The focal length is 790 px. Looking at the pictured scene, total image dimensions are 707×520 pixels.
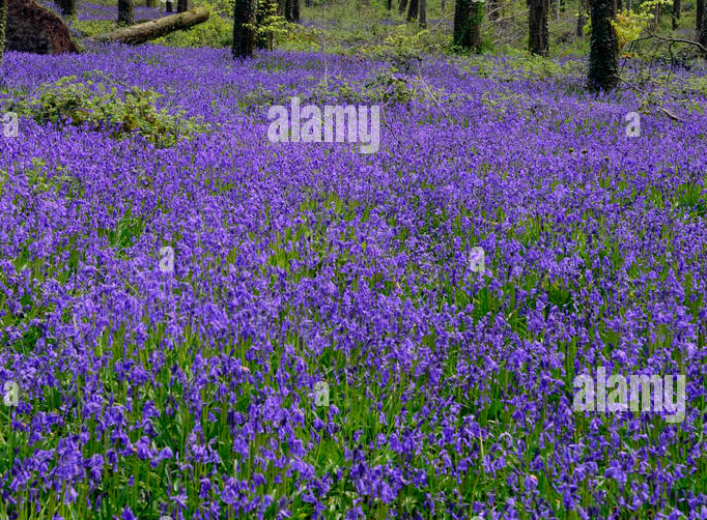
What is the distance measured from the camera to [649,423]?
10.1ft

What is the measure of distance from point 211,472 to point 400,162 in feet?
17.2

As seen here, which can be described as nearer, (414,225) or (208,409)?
(208,409)

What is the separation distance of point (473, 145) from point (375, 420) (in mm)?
5631

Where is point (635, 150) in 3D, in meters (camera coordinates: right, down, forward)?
(2.89, -1.14, 8.19)

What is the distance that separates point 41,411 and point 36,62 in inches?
450

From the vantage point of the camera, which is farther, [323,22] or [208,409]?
[323,22]

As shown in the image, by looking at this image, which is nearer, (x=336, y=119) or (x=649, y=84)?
(x=336, y=119)

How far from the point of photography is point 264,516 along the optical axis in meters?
2.51

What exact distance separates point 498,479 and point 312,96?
8759 millimetres

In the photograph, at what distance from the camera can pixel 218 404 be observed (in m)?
3.01

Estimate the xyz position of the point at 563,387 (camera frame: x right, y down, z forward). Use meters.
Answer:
(0.88, 0.53, 3.45)

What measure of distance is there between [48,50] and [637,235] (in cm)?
1312

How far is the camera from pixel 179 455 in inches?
111

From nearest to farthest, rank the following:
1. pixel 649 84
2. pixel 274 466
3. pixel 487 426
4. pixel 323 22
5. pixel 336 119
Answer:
pixel 274 466, pixel 487 426, pixel 336 119, pixel 649 84, pixel 323 22

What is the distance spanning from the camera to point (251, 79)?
13.0 metres

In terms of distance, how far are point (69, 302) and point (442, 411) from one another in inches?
68.6

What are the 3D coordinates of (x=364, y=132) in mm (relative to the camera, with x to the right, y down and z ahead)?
(123, -1505, 9191)

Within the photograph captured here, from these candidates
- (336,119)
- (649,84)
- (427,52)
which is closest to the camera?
(336,119)

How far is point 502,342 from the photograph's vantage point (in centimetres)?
375

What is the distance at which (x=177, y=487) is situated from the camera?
8.21 ft

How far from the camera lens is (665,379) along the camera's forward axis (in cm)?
338

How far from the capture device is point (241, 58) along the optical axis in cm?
1591
